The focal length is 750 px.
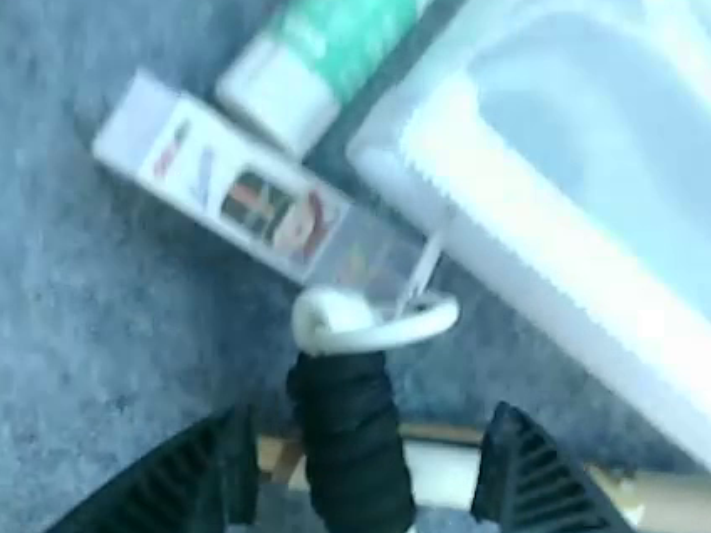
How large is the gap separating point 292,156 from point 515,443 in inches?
2.44

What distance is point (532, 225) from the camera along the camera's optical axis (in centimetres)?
11.5

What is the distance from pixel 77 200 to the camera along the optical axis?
0.14 metres

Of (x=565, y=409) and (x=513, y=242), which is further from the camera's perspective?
(x=565, y=409)

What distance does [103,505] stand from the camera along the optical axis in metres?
0.10

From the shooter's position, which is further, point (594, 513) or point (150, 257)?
point (150, 257)

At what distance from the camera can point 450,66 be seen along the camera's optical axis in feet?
0.48

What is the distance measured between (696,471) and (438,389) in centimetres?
5.3

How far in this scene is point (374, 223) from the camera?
134 millimetres

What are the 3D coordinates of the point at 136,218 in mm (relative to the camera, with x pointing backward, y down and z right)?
(-140, -9, -41)

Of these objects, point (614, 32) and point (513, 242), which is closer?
point (513, 242)

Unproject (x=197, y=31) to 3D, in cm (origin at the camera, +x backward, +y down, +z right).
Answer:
(-14.1, -4.4, -3.0)

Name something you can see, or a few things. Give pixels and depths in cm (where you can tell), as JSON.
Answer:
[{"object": "small clear box", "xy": [247, 201]}, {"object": "wooden pencil", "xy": [691, 510], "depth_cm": 14.4}]

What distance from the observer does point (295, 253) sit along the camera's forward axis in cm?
12.9

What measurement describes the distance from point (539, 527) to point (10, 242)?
103 mm

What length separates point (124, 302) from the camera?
0.458 feet

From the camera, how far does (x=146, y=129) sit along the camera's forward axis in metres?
0.13

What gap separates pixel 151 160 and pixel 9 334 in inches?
1.74
